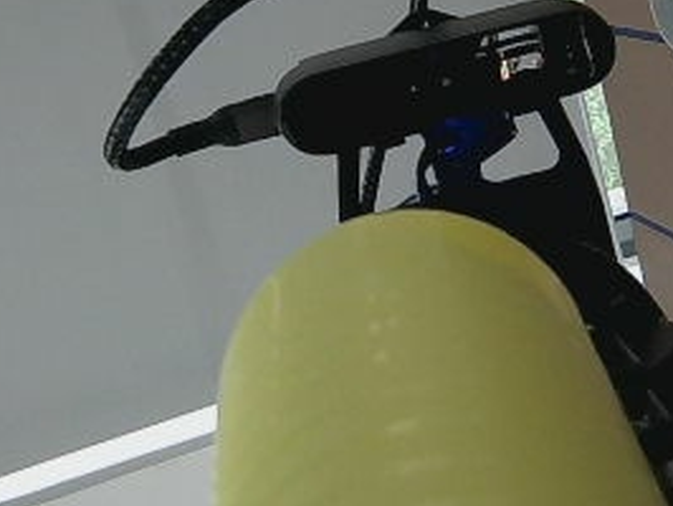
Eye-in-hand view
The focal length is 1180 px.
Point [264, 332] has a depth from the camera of seven inches.
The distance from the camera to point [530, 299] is seven inches.
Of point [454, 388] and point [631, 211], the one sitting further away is point [631, 211].
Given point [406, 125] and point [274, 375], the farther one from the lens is point [406, 125].
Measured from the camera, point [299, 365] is six inches away.
